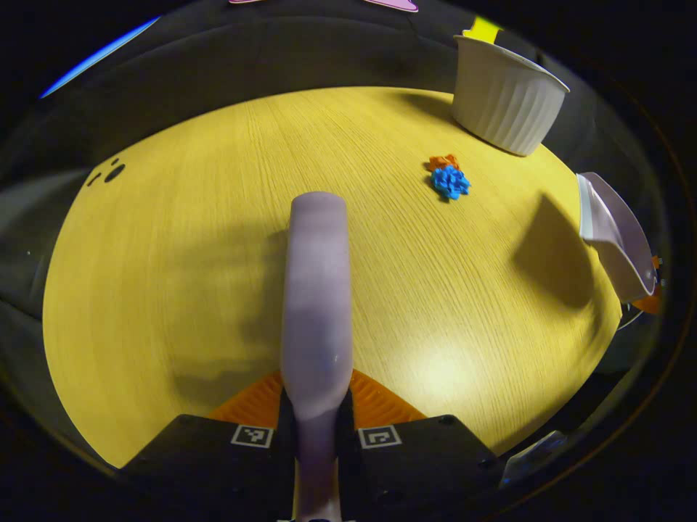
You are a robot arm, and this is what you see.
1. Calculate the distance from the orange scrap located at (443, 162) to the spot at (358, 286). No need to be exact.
Roughly 8 inches
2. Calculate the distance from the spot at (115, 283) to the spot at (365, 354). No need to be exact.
Roughly 11 inches
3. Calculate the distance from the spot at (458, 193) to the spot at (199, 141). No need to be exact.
Roughly 15 inches
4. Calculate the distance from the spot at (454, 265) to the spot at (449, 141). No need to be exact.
Roughly 10 inches
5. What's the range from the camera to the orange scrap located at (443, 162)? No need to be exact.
Roughly 10 inches
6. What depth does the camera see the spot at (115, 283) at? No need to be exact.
Roughly 6 inches
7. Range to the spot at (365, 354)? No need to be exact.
Roughly 6 inches
